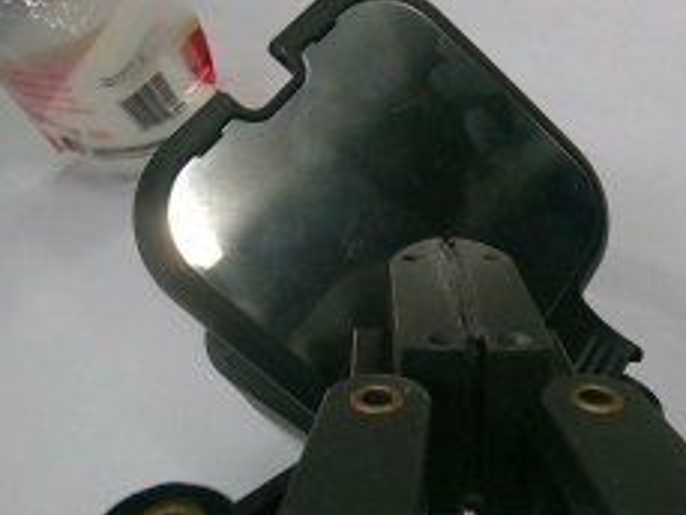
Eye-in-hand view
For the log: distance between point 202,351 and the pouch at 67,16?
1: 7.6 cm 2: 4.0 cm 3: 27.2 cm 4: 14.4 cm

4

depth from camera for point 103,309
1: 29.5 cm 2: 20.1 cm

1

I'd like to know which is nearer the camera: point 121,408 or point 259,1.
1: point 121,408 2: point 259,1

1

is point 648,417 more distant from the lens than the pouch at 67,16
1: Yes 2: No

2

How far is point 202,351 from me, looking through this camera?
1: 13.2 cm 2: 26.2 cm

2

Please report the distance between the lens and point 633,303.
1: 8.9 cm 2: 13.8 cm 3: 5.7 cm 4: 21.4 cm

4

